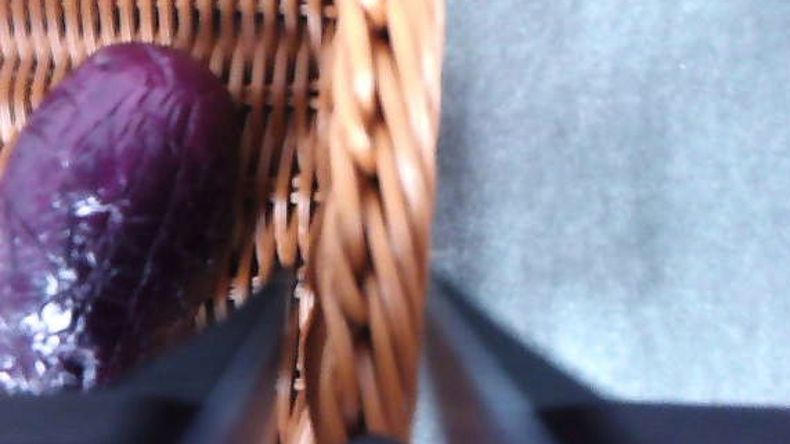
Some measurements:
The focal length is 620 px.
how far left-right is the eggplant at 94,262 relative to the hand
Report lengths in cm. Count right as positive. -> -4.7
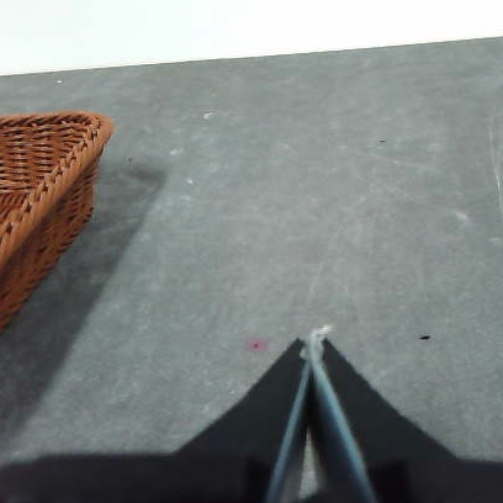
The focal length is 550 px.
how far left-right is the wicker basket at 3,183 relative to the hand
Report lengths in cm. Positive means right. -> -23.8
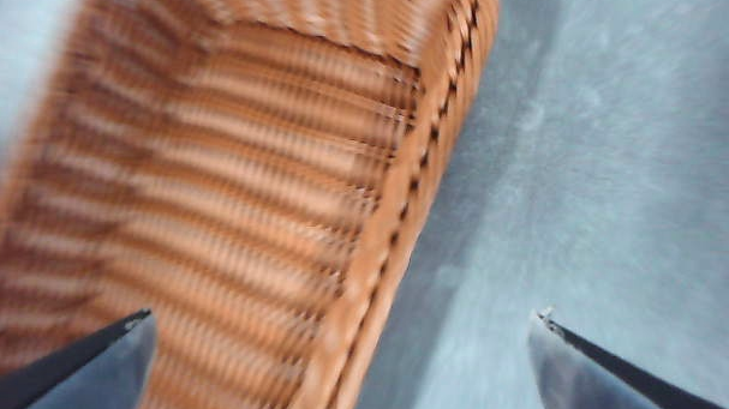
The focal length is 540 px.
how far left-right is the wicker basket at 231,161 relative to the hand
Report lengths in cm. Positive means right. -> -6.4
